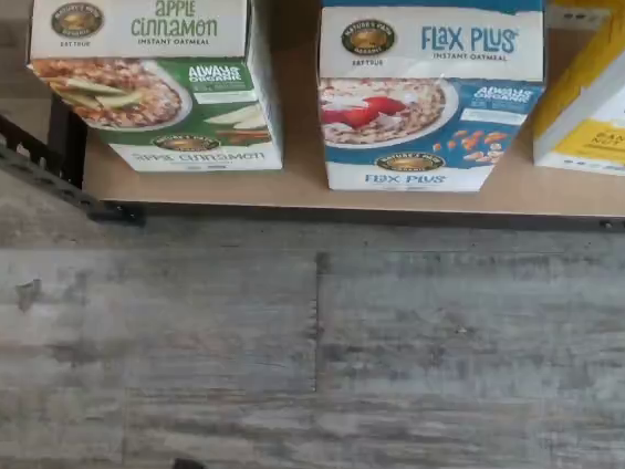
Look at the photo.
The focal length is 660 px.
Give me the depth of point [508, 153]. Depth: 56.9 cm.
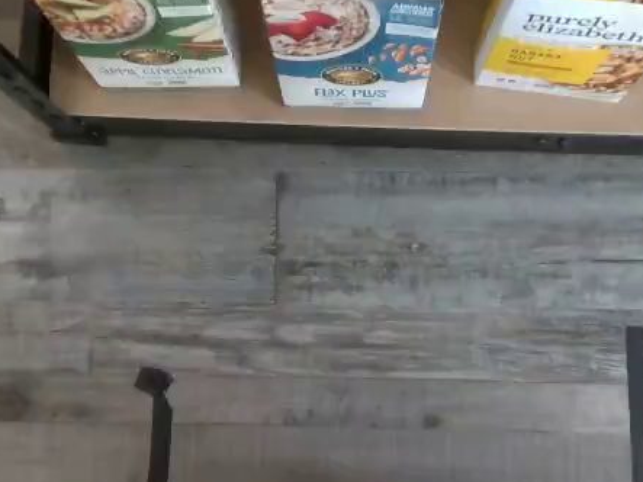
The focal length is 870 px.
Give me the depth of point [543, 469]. Depth: 82.4 cm.
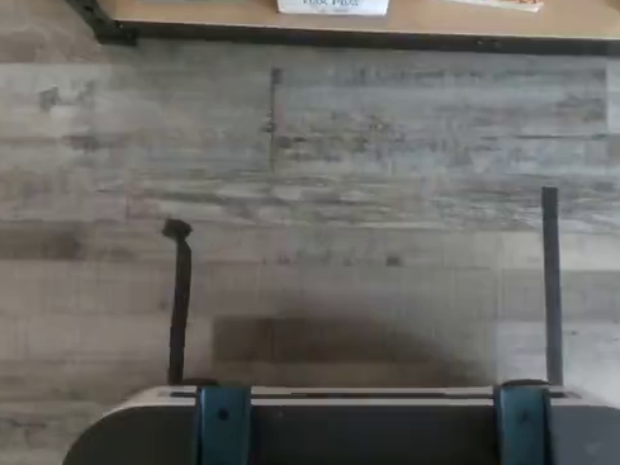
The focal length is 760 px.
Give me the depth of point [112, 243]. Depth: 96.8 cm.
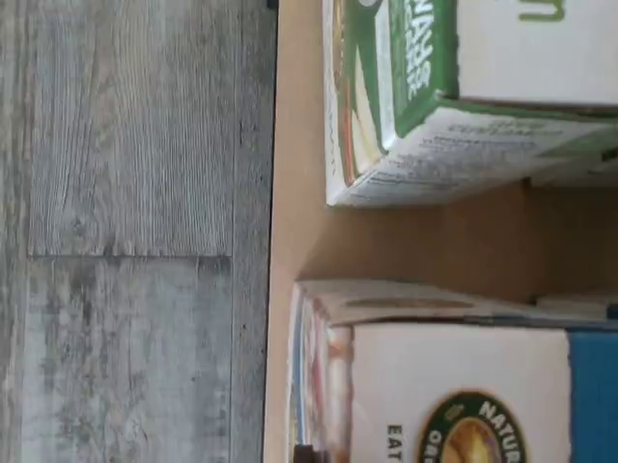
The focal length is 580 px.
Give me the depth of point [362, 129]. Depth: 19.1 cm.
